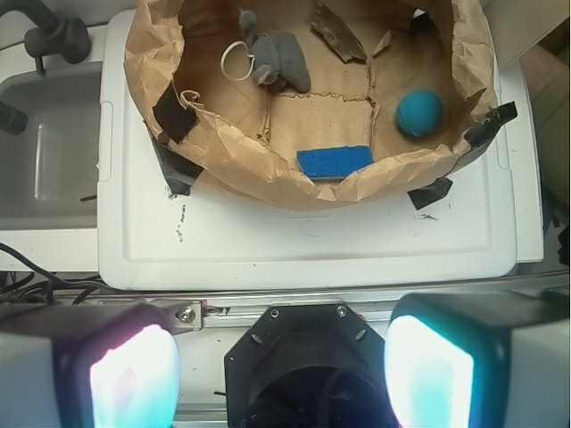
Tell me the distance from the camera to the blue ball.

That's 26.1 cm.

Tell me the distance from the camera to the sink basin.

That's 34.9 cm.

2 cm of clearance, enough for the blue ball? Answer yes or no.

no

